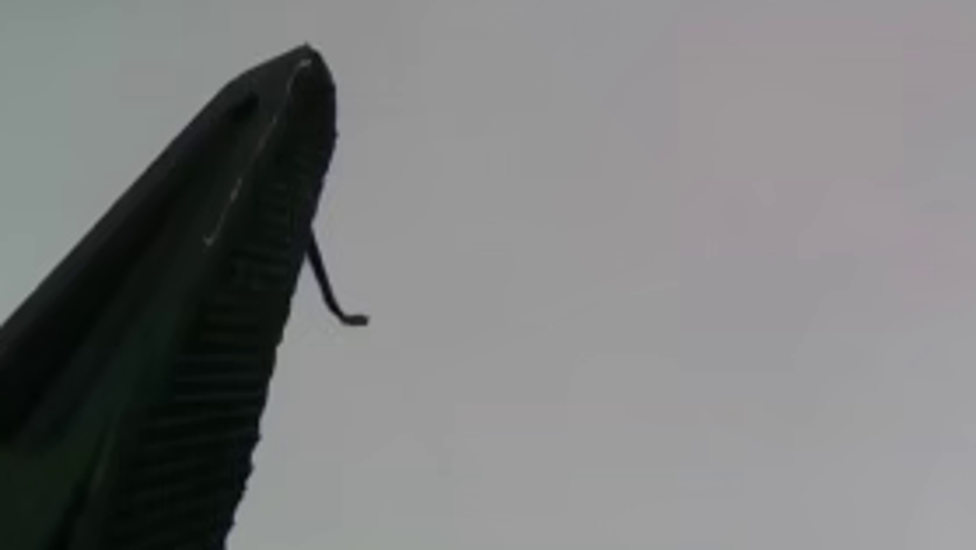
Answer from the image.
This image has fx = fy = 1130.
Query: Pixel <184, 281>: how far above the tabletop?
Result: 18.0cm
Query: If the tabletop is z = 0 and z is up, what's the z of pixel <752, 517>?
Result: 0.0cm
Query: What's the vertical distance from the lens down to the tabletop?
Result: 24.7cm
